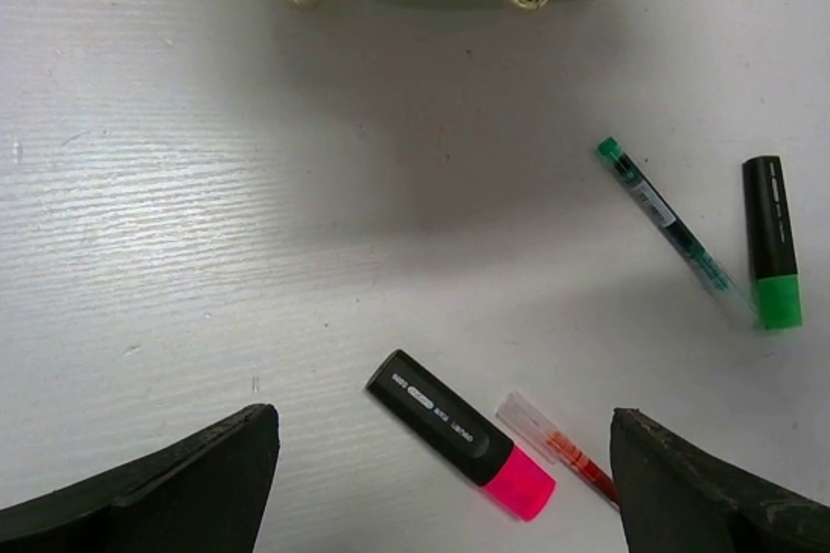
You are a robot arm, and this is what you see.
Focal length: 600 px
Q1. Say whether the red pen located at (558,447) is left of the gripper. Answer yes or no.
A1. No

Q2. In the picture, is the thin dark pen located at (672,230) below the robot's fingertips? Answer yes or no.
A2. No

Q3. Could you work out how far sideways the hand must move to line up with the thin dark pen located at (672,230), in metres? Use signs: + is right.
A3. 0.122

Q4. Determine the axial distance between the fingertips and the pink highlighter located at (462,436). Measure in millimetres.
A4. 64

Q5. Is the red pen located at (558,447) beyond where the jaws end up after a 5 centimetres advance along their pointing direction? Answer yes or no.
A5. Yes

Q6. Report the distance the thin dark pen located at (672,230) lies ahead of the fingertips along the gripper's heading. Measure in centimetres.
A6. 18.4

